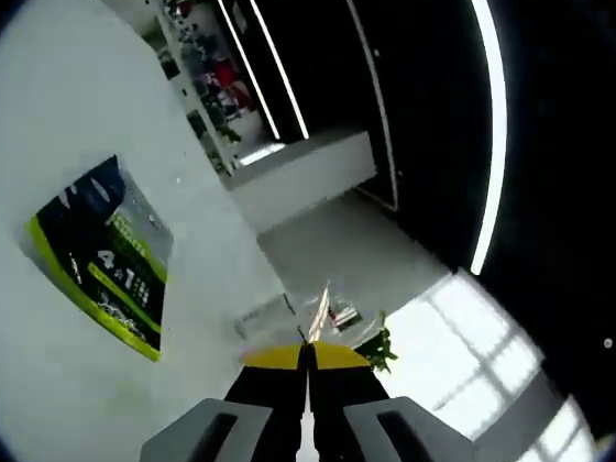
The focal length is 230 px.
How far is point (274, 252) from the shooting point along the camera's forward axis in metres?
3.41

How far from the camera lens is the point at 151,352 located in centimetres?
11.1

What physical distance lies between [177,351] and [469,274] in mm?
3058

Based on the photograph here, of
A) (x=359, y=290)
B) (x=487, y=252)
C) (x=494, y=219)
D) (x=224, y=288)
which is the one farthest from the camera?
(x=359, y=290)

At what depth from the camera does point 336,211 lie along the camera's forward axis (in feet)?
12.45

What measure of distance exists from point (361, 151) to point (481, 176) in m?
1.58

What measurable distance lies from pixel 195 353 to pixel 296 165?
265.9 centimetres

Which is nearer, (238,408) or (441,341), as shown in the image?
(238,408)

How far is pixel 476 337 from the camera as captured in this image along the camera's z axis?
1.81m

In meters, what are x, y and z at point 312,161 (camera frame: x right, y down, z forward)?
(0.062, -0.841, 2.727)

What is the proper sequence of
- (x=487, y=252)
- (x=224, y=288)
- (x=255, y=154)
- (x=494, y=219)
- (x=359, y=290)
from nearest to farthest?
(x=224, y=288) < (x=494, y=219) < (x=487, y=252) < (x=359, y=290) < (x=255, y=154)

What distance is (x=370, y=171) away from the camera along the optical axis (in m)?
3.08

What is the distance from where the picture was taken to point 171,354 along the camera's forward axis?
13.1cm

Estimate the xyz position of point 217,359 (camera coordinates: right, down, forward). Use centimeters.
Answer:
(-8.9, 12.6, 19.3)

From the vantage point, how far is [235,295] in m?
0.38

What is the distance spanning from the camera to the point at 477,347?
5.667 feet

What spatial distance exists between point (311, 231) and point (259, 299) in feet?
9.98

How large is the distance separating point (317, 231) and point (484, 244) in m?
2.36

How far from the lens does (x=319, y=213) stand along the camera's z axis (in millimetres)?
3853

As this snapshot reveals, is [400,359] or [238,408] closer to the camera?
[238,408]

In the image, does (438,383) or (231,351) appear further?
(438,383)

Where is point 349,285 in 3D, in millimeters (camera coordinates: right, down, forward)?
(493, 647, 2701)

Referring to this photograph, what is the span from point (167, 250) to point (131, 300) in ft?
0.34
